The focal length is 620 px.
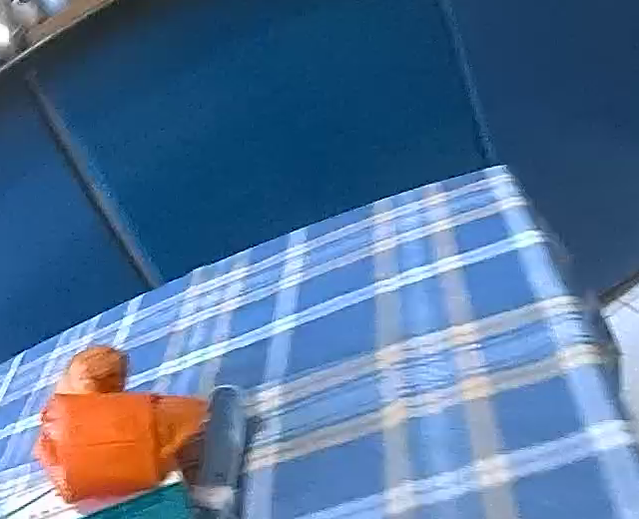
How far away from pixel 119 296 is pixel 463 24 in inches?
21.46

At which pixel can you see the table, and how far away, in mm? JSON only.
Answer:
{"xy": [422, 367], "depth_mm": 286}

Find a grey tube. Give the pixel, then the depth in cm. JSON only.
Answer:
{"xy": [223, 462], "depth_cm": 27.6}

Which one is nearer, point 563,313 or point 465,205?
point 563,313

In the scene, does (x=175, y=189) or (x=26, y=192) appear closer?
(x=26, y=192)

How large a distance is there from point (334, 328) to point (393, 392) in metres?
0.075

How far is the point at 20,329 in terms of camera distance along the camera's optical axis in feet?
2.207

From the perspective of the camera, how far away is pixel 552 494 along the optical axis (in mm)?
198

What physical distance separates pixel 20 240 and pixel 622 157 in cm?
88.9

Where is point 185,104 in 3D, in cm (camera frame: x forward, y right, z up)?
(66.5, -15.2, 17.7)

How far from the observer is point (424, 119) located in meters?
0.777

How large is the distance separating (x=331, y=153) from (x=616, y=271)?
1.943 feet

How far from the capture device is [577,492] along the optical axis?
193 mm

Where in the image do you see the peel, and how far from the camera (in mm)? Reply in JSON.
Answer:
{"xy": [95, 367], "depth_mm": 303}

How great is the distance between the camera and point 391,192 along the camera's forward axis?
0.796 metres

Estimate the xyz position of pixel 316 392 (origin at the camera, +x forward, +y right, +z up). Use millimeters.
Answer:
(305, -2, -67)

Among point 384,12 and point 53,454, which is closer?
point 53,454

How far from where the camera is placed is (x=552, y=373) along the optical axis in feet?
0.809

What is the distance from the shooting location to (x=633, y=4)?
2.693 feet

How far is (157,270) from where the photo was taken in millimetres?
718

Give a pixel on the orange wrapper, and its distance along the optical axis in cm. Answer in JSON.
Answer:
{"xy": [113, 442], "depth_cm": 23.3}
